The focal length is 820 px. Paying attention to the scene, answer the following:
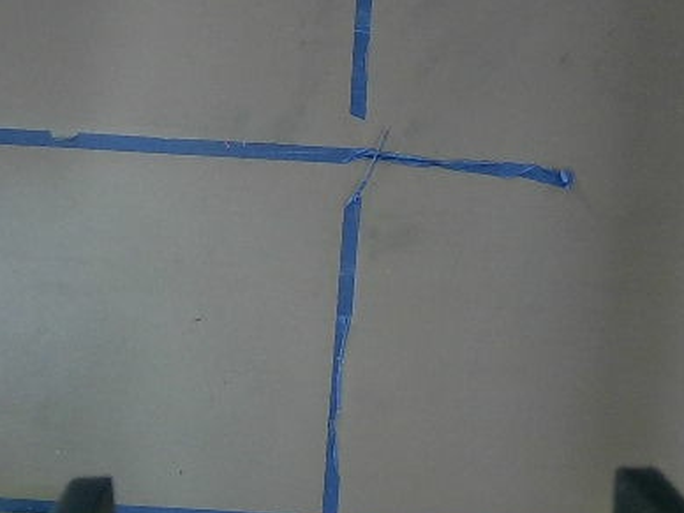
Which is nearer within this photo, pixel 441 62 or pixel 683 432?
pixel 441 62

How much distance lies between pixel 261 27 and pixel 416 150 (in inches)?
4.79

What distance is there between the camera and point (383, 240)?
0.51 m

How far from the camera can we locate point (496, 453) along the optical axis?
536mm

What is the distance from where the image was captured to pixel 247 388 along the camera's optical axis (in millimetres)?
522

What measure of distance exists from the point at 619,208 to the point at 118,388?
333 mm

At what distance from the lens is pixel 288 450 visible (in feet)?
1.74

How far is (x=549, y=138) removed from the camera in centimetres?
50.8

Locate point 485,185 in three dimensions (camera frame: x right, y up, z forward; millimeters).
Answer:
(89, 44, 511)

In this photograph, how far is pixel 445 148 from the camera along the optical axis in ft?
1.66

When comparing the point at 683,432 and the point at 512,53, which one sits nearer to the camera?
the point at 512,53

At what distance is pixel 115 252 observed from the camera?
1.658 ft

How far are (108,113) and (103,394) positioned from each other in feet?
0.58

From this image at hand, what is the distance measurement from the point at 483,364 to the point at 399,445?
0.07 metres

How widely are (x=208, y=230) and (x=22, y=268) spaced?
120 millimetres

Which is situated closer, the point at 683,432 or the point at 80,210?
the point at 80,210

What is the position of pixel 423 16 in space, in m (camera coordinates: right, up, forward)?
(0.050, 0.146, 0.494)

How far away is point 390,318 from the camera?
520mm

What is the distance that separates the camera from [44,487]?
525mm

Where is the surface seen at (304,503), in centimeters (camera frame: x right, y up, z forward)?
(-2.5, -15.7, 53.5)

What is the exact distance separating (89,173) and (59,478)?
19.6 centimetres
